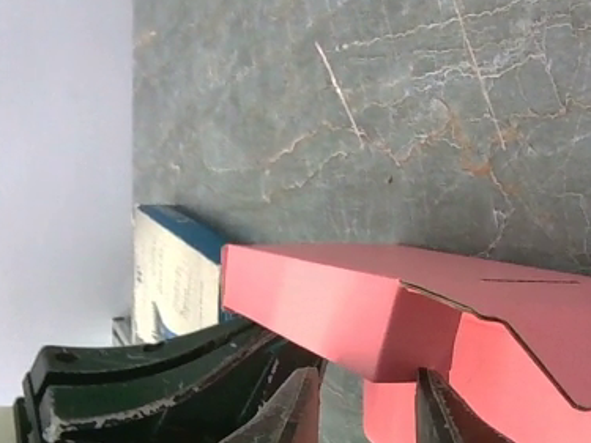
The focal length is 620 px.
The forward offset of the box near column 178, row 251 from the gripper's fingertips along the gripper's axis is 21.6 cm.
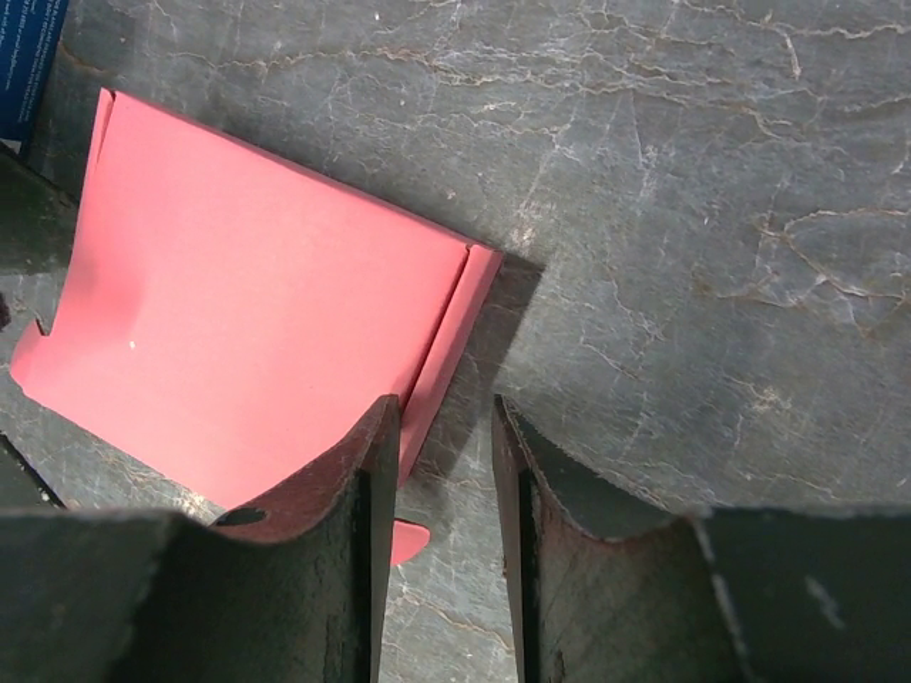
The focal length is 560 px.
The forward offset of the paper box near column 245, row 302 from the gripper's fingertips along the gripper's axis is 2.9 cm.
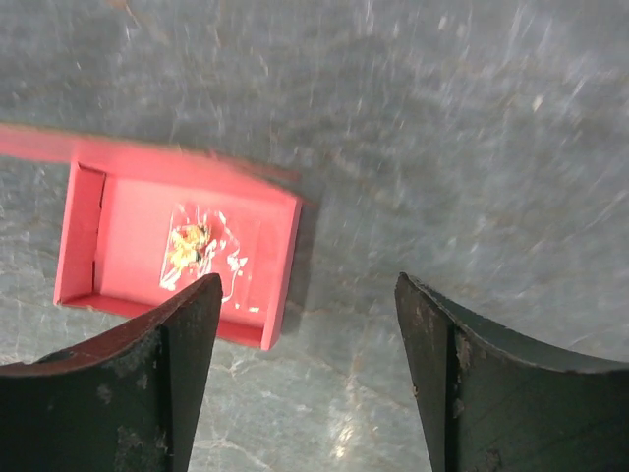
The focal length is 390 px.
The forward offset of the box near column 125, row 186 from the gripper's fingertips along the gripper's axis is 9.1 cm.
